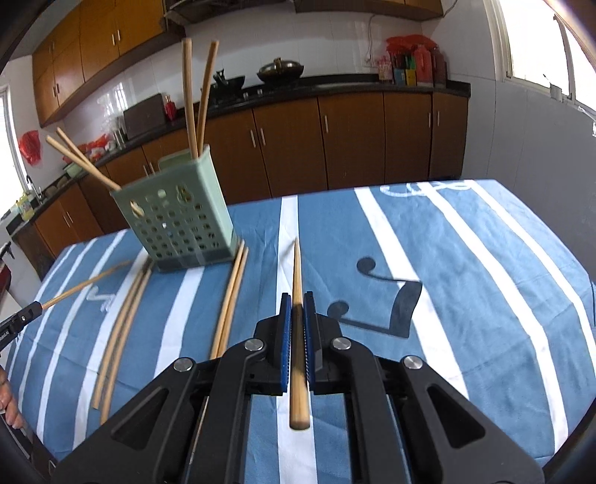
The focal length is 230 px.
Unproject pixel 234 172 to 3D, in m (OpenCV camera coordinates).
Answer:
(-0.401, -0.437, 1.361)

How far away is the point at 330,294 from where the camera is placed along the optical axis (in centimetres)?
23.5

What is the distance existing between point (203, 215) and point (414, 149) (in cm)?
156.1

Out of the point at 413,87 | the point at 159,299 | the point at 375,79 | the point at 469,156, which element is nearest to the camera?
the point at 159,299

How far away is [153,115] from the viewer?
1419 mm

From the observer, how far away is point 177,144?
1.18m

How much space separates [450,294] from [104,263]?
0.57 meters

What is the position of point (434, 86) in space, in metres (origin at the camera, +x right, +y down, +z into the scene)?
(1.046, -1.190, 1.221)

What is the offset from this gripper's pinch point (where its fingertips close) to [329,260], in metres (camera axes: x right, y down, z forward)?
(0.036, -0.014, 0.147)

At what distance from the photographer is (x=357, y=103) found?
3.798 ft

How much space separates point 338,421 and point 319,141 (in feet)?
4.54

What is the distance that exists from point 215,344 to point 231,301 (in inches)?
2.17

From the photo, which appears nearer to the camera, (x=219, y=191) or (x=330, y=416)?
(x=330, y=416)

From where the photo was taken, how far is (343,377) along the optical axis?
0.06 meters

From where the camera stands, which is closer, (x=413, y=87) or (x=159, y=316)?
(x=159, y=316)

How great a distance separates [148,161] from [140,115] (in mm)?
670

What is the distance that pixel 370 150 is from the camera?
1361 mm

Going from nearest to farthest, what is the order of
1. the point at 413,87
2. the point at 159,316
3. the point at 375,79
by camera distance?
the point at 159,316, the point at 413,87, the point at 375,79

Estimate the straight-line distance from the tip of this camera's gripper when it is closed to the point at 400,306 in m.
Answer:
0.13

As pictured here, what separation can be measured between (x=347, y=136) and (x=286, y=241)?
121.3 cm

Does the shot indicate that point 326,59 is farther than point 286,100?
Yes

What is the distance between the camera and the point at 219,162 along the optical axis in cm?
130.9

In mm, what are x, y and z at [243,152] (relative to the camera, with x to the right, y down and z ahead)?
(-332, -541, 1289)

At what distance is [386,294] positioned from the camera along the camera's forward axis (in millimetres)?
223

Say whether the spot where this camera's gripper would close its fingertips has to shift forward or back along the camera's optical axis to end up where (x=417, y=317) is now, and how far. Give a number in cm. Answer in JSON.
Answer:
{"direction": "forward", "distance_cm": 6.5}

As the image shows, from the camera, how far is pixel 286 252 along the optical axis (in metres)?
0.30

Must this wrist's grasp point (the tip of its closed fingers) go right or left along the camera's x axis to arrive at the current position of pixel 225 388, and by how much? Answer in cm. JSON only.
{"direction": "left", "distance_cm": 2.1}
